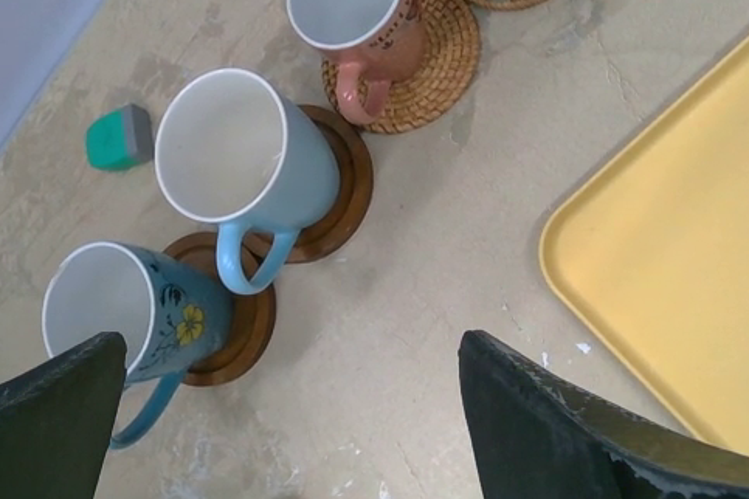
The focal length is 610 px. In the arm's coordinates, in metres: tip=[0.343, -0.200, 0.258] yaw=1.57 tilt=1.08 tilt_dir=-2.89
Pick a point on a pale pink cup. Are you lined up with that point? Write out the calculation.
Pale pink cup: at (352, 5)
Where the gripper would land if lowered straight down: (474, 356)
Error right in the picture ≈ -0.050 m
Error up in the picture ≈ 0.207 m
Picture right, in the arm's axes = (cos(yaw), sin(yaw)) = (cos(1.57), sin(1.57)) = (0.001, 1.000)
Picture up, in the arm's axes = (-sin(yaw), cos(yaw)) = (-1.000, 0.001)
Move = error right * picture right + error up * picture up = -0.050 * (0.001, 1.000) + 0.207 * (-1.000, 0.001) = (-0.207, -0.050) m
Goal = tip + move = (0.343, -0.200) + (-0.207, -0.050) = (0.136, -0.250) m
Distance to move = sqrt((-0.207)^2 + (-0.050)^2) = 0.213 m
Lined up (within 0.02 m)? 0.213 >= 0.02, so no
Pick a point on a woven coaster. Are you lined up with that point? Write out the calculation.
Woven coaster: at (421, 98)
Where the gripper would land if lowered straight down: (474, 356)
Error right in the picture ≈ -0.024 m
Error up in the picture ≈ 0.163 m
Picture right, in the arm's axes = (cos(yaw), sin(yaw)) = (cos(1.57), sin(1.57)) = (0.001, 1.000)
Picture up, in the arm's axes = (-sin(yaw), cos(yaw)) = (-1.000, 0.001)
Move = error right * picture right + error up * picture up = -0.024 * (0.001, 1.000) + 0.163 * (-1.000, 0.001) = (-0.163, -0.024) m
Goal = tip + move = (0.343, -0.200) + (-0.163, -0.024) = (0.180, -0.224) m
Distance to move = sqrt((-0.163)^2 + (-0.024)^2) = 0.165 m
Lined up (within 0.02 m)? 0.165 >= 0.02, so no
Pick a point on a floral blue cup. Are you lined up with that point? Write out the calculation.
Floral blue cup: at (172, 312)
Where the gripper would land if lowered straight down: (474, 356)
Error right in the picture ≈ -0.144 m
Error up in the picture ≈ 0.024 m
Picture right, in the arm's axes = (cos(yaw), sin(yaw)) = (cos(1.57), sin(1.57)) = (0.001, 1.000)
Picture up, in the arm's axes = (-sin(yaw), cos(yaw)) = (-1.000, 0.001)
Move = error right * picture right + error up * picture up = -0.144 * (0.001, 1.000) + 0.024 * (-1.000, 0.001) = (-0.024, -0.144) m
Goal = tip + move = (0.343, -0.200) + (-0.024, -0.144) = (0.319, -0.344) m
Distance to move = sqrt((-0.024)^2 + (-0.144)^2) = 0.146 m
Lined up (within 0.02 m)? 0.146 >= 0.02, so no
